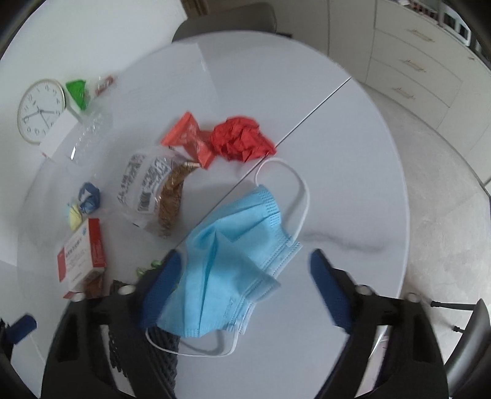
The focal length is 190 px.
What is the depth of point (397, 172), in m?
0.166
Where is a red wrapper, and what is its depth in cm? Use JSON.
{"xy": [237, 139], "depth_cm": 18.0}
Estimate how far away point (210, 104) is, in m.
0.266
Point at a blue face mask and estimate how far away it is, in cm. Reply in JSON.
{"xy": [248, 262], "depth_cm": 11.1}
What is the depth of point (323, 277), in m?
0.089
